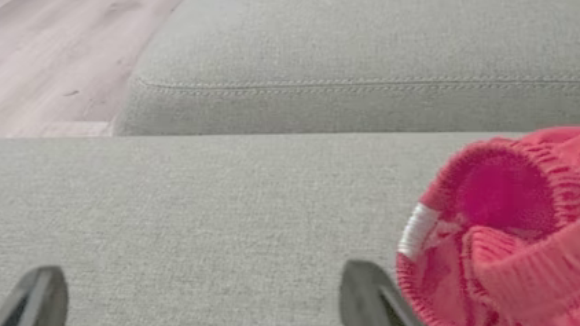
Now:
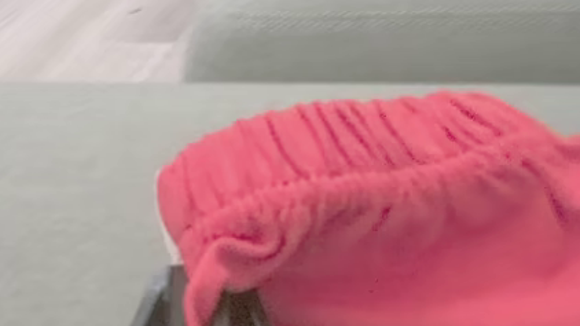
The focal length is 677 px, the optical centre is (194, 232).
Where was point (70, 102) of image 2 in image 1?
[16, 148]
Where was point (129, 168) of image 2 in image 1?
[66, 193]
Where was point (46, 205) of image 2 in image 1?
out of view
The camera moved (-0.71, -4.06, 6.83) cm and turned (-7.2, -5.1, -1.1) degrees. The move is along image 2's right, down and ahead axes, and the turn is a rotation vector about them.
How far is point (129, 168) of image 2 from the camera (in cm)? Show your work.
In image 1: (66, 193)
Lens distortion: small
Without the rotation = (66, 193) rotated by (7.2, 5.1, 1.1) degrees = (128, 106)
Shift in y = 106 − 168 = -62 px
Pixels from centre = 106 − 232 = -126 px
Depth = (focal length × move down − pixels from centre × move ahead) ÷ shift = (677 × (-4.06) − (-126) × 6.83) ÷ (-62) = (-2748.62 − (-860.58)) ÷ (-62) = -1888.04 ÷ (-62) = 30.5 cm
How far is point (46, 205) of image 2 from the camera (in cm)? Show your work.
In image 1: out of view, so can't triangulate
Depth ≈ 28.7 cm
